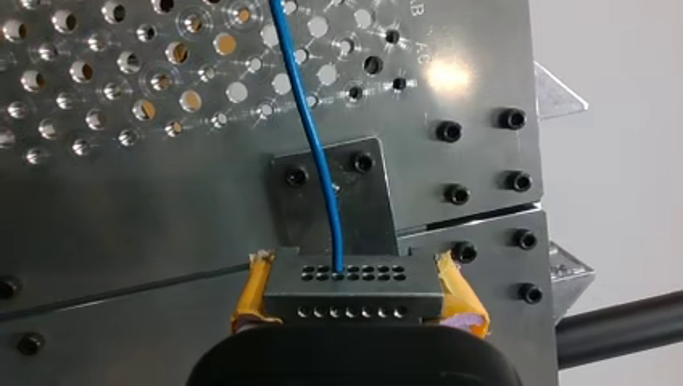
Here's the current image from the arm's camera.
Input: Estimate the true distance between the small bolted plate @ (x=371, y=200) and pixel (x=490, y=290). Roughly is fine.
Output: 0.08 m
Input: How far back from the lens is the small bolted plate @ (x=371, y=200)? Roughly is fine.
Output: 0.22 m
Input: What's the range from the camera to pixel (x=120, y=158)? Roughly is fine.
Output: 0.21 m
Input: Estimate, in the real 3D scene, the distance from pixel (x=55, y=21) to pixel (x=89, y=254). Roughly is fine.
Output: 0.10 m
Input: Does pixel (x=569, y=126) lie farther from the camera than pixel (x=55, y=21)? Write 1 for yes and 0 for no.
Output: 1
